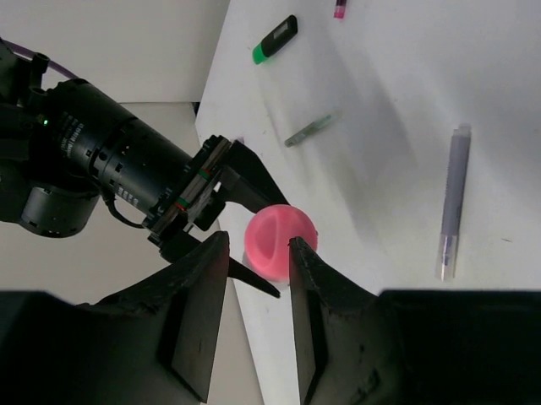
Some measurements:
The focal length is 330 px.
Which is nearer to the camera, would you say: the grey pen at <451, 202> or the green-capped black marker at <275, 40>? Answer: the grey pen
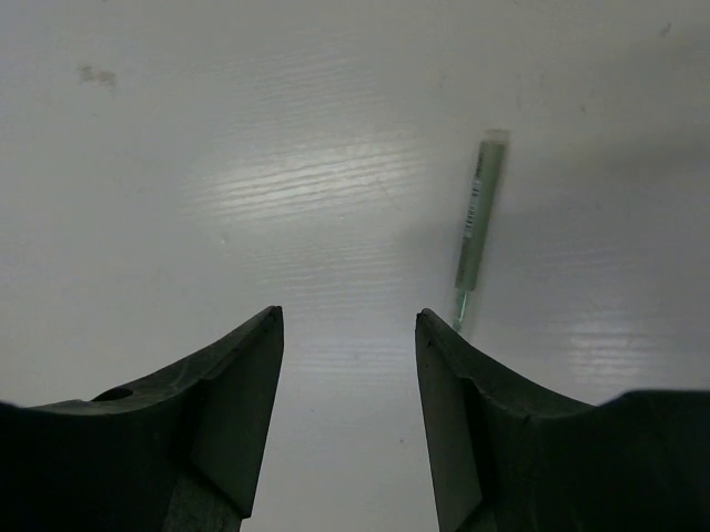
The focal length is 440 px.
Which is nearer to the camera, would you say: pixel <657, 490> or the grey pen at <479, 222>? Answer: pixel <657, 490>
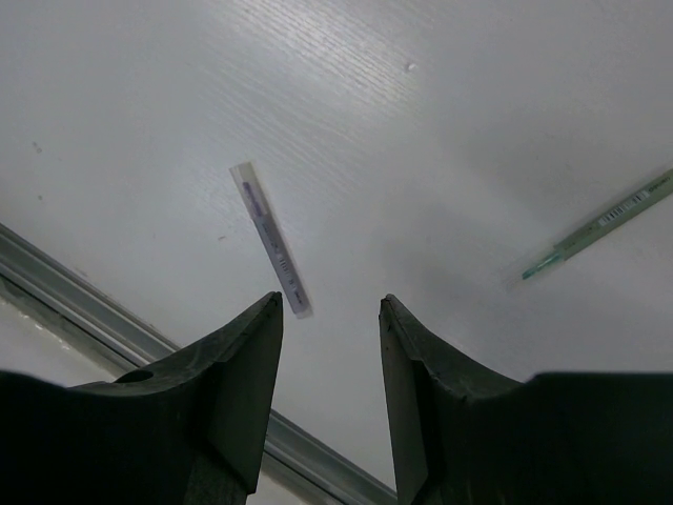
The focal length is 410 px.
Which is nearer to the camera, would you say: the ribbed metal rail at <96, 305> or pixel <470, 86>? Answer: pixel <470, 86>
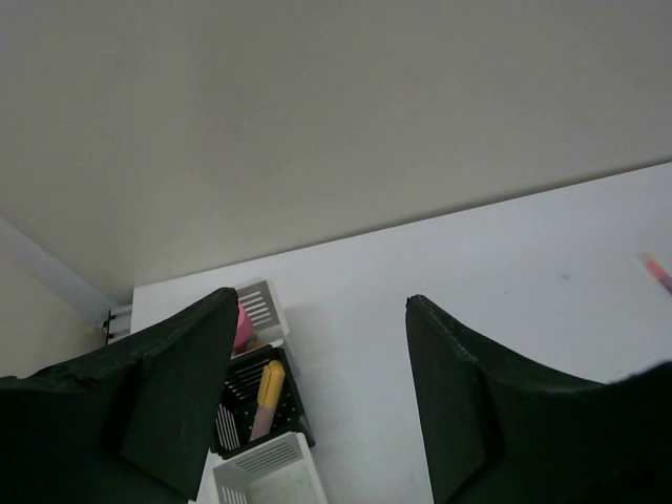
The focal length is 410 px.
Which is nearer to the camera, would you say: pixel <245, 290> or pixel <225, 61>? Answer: pixel <225, 61>
